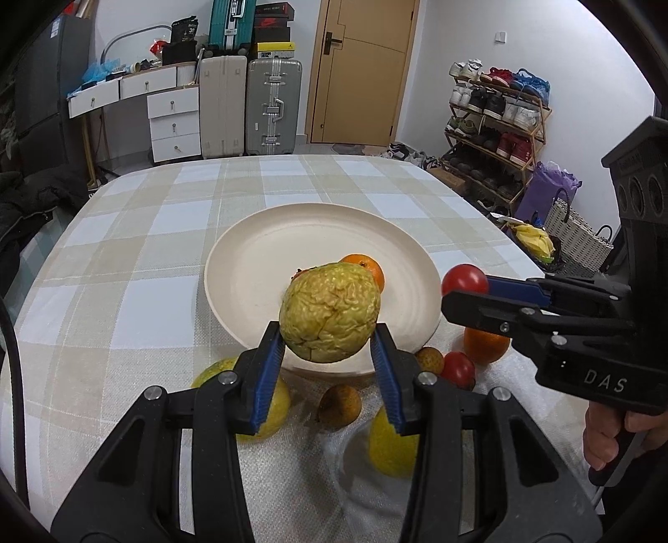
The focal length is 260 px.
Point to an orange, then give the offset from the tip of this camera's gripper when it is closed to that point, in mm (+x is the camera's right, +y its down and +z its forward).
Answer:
(487, 345), offset (139, 37, 54)

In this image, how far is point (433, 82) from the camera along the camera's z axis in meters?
2.197

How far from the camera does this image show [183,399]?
0.067m

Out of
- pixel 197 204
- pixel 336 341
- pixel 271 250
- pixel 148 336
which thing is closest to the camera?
pixel 336 341

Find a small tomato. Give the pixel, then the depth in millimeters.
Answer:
(458, 368), 169 millimeters

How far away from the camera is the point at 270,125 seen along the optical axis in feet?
7.212

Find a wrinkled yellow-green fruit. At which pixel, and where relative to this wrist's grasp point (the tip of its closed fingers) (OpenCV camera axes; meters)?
(330, 311), offset (0.001, -0.014, -0.022)

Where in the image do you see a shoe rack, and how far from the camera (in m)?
(497,125), 1.379 m

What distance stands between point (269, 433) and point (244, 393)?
0.077 meters

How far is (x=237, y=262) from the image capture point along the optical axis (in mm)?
259

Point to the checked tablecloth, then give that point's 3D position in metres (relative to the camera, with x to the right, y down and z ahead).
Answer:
[125,259], at (-0.253, -0.003, 0.250)

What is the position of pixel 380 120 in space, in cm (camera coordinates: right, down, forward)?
(66.5, -179.7, 287.4)

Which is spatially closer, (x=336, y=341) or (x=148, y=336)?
(x=336, y=341)

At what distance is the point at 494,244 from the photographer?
0.387m

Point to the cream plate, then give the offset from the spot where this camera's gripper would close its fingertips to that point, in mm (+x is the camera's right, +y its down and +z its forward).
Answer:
(259, 267), offset (-71, -29, 131)

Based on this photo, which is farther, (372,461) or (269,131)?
(269,131)

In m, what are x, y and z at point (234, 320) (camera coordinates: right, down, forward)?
(-0.077, 0.049, 0.201)

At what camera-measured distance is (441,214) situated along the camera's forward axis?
0.435 metres

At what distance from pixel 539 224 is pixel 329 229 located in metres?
0.997

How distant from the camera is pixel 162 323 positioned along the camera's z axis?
0.196 metres

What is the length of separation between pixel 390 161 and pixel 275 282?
1.779ft

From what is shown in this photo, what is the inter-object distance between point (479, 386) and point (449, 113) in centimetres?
275.4

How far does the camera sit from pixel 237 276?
245mm
